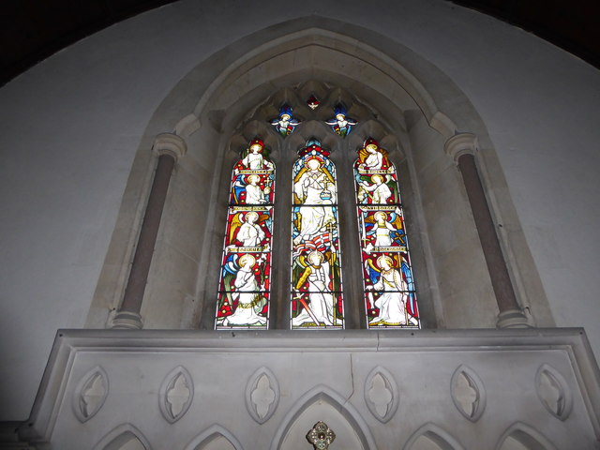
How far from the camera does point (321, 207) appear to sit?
12.8 ft

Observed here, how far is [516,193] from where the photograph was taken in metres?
3.34

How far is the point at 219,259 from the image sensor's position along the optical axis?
11.8 feet

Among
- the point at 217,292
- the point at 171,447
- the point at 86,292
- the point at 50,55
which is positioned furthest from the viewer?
the point at 50,55

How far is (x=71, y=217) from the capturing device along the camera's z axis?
10.7ft

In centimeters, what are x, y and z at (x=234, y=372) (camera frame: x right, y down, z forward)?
(-31, 70, 238)

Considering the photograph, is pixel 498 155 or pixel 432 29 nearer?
pixel 498 155

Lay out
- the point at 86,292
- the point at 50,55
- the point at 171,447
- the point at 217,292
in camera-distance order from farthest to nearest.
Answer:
the point at 50,55, the point at 217,292, the point at 86,292, the point at 171,447

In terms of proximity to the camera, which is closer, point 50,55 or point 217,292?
point 217,292

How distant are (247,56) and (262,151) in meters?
0.83

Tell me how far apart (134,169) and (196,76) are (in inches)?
43.5

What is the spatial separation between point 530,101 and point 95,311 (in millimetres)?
3543

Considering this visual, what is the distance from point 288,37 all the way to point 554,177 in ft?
8.36

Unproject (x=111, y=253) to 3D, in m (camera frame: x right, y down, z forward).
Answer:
(-1.14, 0.17, 3.01)

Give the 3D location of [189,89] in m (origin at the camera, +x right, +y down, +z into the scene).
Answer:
(-0.88, -1.09, 4.01)

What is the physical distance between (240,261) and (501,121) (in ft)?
7.36

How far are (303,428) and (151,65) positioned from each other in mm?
3349

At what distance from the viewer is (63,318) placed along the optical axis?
2746mm

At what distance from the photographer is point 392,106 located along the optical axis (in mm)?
4492

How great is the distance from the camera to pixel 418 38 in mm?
4516

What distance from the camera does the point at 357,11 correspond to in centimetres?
473

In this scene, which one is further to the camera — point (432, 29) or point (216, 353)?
point (432, 29)

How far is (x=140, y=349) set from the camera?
95.7 inches
